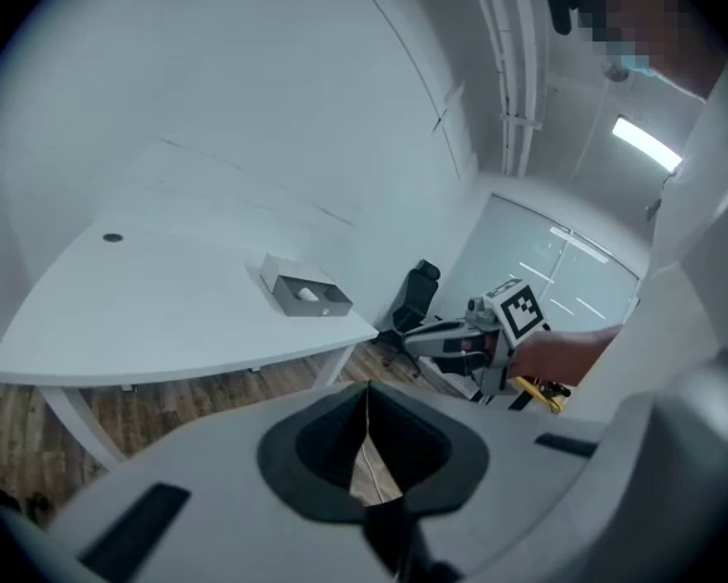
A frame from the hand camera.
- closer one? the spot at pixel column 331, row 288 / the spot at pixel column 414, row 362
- the spot at pixel column 331, row 288
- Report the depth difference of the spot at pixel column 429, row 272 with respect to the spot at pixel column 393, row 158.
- 1.123 meters
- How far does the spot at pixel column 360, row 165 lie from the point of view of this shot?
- 0.891 meters
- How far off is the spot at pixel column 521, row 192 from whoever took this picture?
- 1.814 meters
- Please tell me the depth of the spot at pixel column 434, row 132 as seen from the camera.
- 1.118 meters
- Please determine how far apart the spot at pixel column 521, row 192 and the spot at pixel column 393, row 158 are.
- 2.018 meters
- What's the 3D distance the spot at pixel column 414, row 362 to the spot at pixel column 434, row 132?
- 2.237 meters
